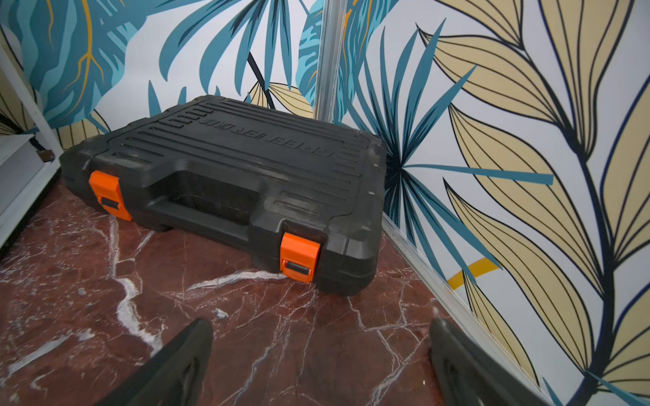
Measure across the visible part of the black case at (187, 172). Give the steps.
Physical span ≈ 35.0 cm
Endpoints: (75, 145), (380, 220)
Span in the image = √((380 − 75)² + (220 − 145)²) = 314 px
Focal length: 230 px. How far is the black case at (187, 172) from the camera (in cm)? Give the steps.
Distance = focal length × physical span ÷ span in the image = 230 × 35.0 ÷ 314 = 25.6 cm
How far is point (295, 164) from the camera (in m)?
0.293
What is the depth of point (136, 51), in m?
0.388
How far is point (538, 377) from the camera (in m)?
0.257
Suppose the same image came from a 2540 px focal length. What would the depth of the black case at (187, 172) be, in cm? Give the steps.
Distance = focal length × physical span ÷ span in the image = 2540 × 35.0 ÷ 314 = 283.1 cm
